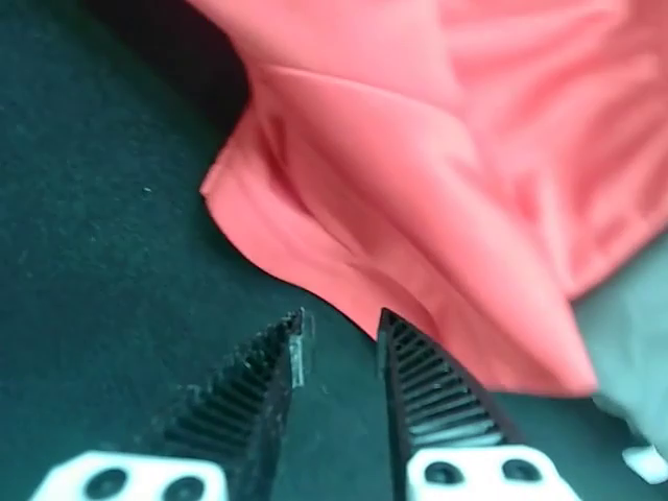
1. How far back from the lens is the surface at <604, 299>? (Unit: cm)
14.7 centimetres.
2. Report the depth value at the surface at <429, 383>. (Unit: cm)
9.9 centimetres.
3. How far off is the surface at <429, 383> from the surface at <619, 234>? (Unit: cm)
9.2 centimetres.
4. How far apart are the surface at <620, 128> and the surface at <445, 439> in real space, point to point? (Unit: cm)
12.1 centimetres.
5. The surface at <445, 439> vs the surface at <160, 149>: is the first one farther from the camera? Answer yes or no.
No.
